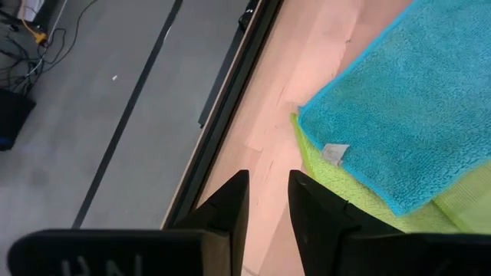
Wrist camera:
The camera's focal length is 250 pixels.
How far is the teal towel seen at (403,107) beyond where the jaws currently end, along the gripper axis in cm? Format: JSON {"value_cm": 13.3}
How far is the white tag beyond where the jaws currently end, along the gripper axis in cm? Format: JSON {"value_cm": 12.8}
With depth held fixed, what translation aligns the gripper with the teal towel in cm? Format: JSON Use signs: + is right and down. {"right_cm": 13.6, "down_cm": -0.5}
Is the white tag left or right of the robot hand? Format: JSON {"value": "right"}
